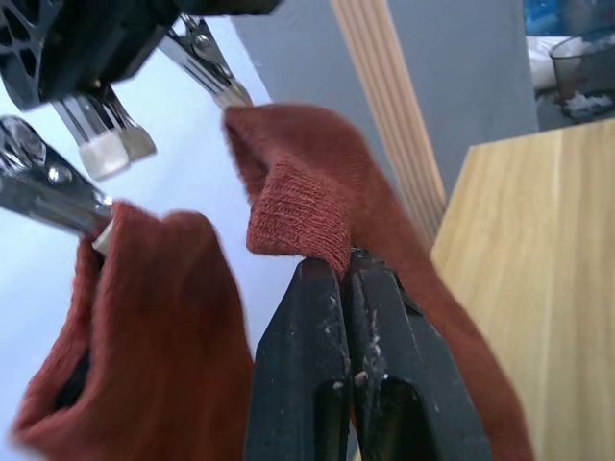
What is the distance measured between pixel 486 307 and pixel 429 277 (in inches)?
6.88

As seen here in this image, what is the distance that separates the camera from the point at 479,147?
419 mm

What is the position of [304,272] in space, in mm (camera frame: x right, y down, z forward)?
(0, 9, 78)

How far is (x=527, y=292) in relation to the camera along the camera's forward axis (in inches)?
10.24

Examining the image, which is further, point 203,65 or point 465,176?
point 465,176

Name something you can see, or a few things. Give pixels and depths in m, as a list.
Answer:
- silver clip (208, 59): 0.173 m

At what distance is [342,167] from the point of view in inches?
4.55

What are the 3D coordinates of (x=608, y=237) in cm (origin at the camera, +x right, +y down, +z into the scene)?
(21.0, 0.5, 25.7)

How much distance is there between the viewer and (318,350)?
0.202 feet

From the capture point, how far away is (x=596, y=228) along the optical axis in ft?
0.88

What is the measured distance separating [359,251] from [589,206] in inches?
11.12

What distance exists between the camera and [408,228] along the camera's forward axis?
126 mm

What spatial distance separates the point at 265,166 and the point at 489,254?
253 millimetres

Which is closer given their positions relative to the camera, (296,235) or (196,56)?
(296,235)

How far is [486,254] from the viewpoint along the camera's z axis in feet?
0.99

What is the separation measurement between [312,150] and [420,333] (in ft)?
0.22

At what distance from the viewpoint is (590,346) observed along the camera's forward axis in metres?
0.22

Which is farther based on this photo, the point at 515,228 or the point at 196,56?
the point at 515,228
